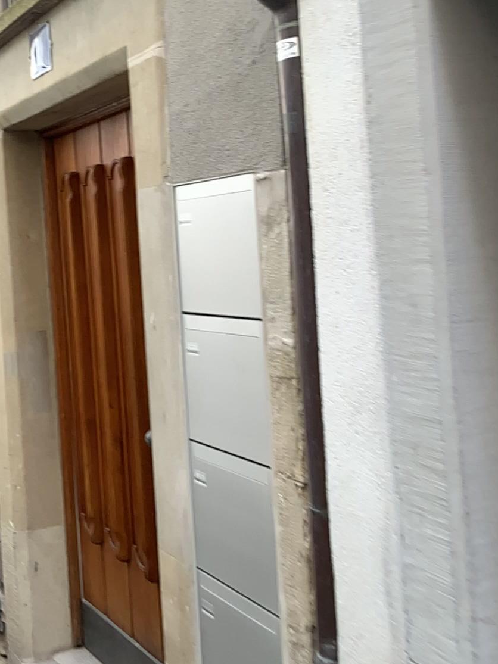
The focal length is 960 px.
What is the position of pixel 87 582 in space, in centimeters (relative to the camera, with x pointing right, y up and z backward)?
(-65, -100, -388)

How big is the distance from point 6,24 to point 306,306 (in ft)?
6.56

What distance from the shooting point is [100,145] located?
3.28 m

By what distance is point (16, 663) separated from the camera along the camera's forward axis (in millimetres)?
4131

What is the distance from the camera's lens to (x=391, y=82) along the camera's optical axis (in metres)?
1.56

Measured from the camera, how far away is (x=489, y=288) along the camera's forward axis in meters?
1.58

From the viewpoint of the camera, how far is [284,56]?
1.81m

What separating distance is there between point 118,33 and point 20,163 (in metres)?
1.33

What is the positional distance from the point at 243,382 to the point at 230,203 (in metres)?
0.40

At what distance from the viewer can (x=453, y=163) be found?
1.52 meters

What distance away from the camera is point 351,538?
178cm

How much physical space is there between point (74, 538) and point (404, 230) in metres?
2.76

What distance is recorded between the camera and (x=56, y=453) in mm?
3912

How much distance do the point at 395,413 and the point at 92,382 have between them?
83.1 inches

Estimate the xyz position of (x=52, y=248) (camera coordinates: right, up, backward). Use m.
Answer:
(-0.77, 0.33, -3.70)

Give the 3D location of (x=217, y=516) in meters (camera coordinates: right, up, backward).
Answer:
(-0.08, -0.43, -2.30)

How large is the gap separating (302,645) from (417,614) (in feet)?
1.40

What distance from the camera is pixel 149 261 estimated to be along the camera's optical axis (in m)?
2.46
